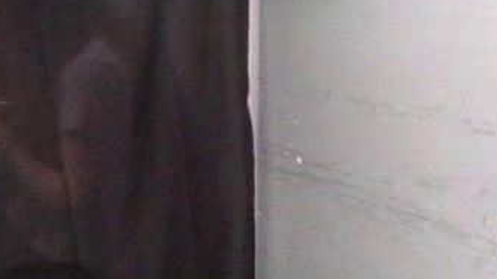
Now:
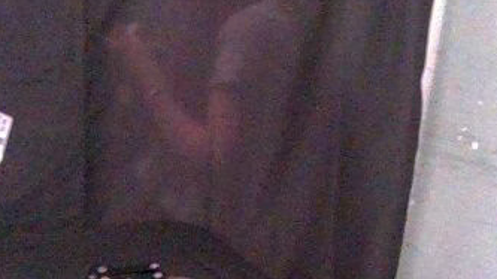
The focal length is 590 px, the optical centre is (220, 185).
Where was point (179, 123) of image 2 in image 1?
[32, 174]
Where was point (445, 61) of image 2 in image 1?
[265, 87]
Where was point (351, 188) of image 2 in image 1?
[202, 208]
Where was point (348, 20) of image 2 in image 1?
[173, 61]
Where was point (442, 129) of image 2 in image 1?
[272, 146]
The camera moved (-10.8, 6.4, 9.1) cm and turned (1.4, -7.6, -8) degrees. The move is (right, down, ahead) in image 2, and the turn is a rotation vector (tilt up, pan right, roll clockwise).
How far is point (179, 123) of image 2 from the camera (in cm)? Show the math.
Match in image 1: (32, 174)
Lens distortion: small
With the camera's turn undone = (32, 174) rotated by (-1.4, 7.6, 8) degrees = (117, 169)
Shift in x = 117 - 179 = -62 px
Pixels from centre = 117 - 220 = -103 px
Depth = (focal length · move right - pixels from centre · move ahead) / shift = (590 · (-10.8) - (-103) · 9.1) / (-62) = (-6372 - (-937.3)) / (-62) = -5434.7 / (-62) = 87.7 cm
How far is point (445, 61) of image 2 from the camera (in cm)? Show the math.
Match in image 1: (265, 87)
Lens distortion: small
With the camera's turn undone = (265, 87) rotated by (-1.4, 7.6, 8) degrees = (357, 113)
Shift in x = 357 - 445 = -88 px
Pixels from centre = 357 - 220 = 137 px
Depth = (focal length · move right - pixels from centre · move ahead) / shift = (590 · (-10.8) - 137 · 9.1) / (-88) = (-6372 - 1246.7) / (-88) = -7618.7 / (-88) = 86.6 cm
